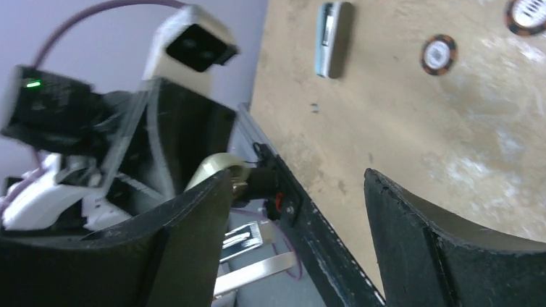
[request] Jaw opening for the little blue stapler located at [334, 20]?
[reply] 49 millimetres
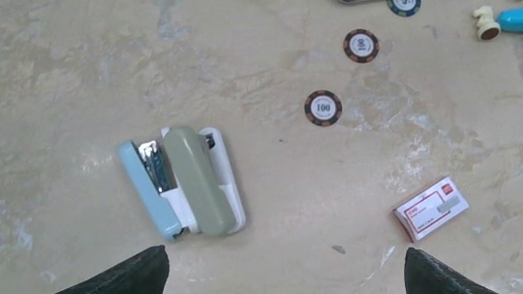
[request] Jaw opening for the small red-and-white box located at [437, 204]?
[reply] 40 millimetres
